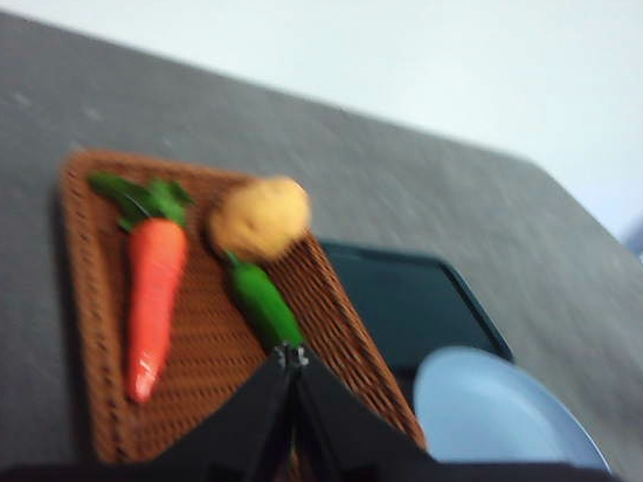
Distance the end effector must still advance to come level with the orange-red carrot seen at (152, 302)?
Along the tool axis, the orange-red carrot seen at (152, 302) sits beyond the tool tip by 19.4 centimetres.
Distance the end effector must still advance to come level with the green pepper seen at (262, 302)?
Along the tool axis, the green pepper seen at (262, 302) sits beyond the tool tip by 24.0 centimetres.
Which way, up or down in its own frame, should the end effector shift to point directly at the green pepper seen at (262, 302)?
In the gripper frame, pointing straight at the green pepper seen at (262, 302) requires the gripper to move down.
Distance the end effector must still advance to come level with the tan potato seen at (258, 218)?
Along the tool axis, the tan potato seen at (258, 218) sits beyond the tool tip by 27.7 centimetres.
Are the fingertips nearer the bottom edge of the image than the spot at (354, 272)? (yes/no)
Yes.
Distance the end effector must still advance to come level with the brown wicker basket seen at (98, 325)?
Along the tool axis, the brown wicker basket seen at (98, 325) sits beyond the tool tip by 14.0 centimetres.
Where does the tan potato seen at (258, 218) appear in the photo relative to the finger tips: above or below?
In the photo, the tan potato seen at (258, 218) is above the finger tips.
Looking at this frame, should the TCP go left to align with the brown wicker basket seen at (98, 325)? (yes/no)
Yes.
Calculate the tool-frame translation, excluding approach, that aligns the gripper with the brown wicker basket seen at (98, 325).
Aligning the claw with the brown wicker basket seen at (98, 325) in the gripper's own frame takes 10.5 centimetres left and 6.5 centimetres down.
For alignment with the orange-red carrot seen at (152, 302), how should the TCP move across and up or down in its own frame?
Aligning the claw with the orange-red carrot seen at (152, 302) in the gripper's frame takes 9.0 centimetres left and 7.7 centimetres down.
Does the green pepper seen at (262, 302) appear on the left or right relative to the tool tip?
Aligning the TCP with the green pepper seen at (262, 302) requires a shift to the left.
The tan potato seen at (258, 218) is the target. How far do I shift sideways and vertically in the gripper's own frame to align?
Aligning the claw with the tan potato seen at (258, 218) in the end effector's frame takes 2.6 centimetres left and 4.5 centimetres down.
